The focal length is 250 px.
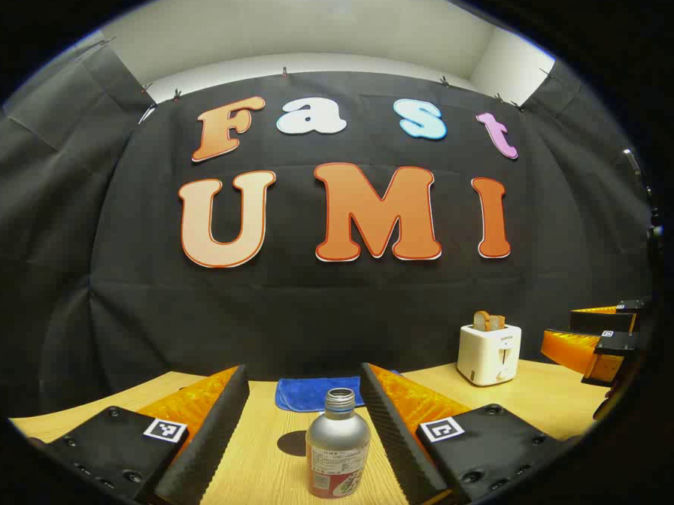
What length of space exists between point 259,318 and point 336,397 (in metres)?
0.426

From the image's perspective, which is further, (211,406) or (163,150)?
(163,150)

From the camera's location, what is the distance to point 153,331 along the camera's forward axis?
1.622 feet

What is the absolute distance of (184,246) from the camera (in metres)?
0.548

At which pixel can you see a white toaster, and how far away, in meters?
(488,352), 0.425 meters

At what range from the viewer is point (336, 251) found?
0.603 m

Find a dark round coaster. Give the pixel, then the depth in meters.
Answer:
(295, 443), 0.267 meters

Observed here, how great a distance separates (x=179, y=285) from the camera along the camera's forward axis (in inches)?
20.88

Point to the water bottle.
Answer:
(337, 447)

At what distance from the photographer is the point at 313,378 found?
0.557 meters

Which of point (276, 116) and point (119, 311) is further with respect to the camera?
point (276, 116)

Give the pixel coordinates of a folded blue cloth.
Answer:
(311, 391)

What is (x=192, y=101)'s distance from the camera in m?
0.646

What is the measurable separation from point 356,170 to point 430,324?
534 millimetres

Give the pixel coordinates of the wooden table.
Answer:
[266,485]

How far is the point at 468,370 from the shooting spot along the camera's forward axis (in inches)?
19.10

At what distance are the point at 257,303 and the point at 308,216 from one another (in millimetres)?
283

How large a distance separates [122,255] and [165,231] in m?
0.180

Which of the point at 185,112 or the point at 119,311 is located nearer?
the point at 119,311

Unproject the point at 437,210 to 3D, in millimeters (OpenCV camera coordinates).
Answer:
(304, -143, 670)

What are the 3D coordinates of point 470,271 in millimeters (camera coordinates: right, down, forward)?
(398, 57, 632)

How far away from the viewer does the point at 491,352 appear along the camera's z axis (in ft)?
1.373
